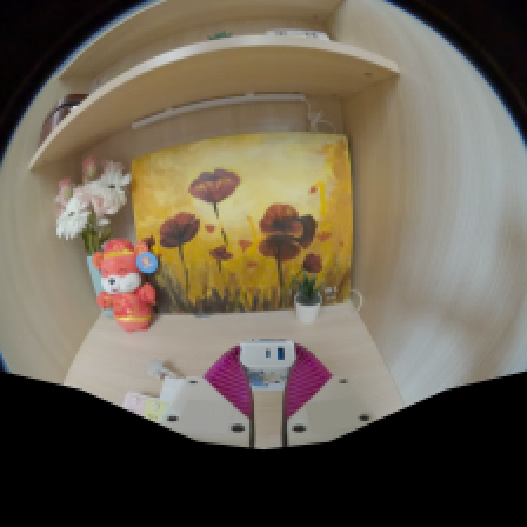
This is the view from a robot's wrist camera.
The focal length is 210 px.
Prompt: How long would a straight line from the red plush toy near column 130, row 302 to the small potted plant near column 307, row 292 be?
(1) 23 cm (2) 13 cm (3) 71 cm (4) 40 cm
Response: 4

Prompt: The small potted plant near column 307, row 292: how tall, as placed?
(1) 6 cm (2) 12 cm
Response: 2

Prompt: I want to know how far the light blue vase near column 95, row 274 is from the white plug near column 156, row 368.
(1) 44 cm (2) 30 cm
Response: 2

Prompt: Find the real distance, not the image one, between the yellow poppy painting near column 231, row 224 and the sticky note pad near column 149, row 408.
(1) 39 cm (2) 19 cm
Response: 1

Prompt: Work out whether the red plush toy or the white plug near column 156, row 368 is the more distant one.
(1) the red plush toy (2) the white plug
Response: 1

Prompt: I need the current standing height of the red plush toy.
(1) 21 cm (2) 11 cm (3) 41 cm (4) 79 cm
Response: 1

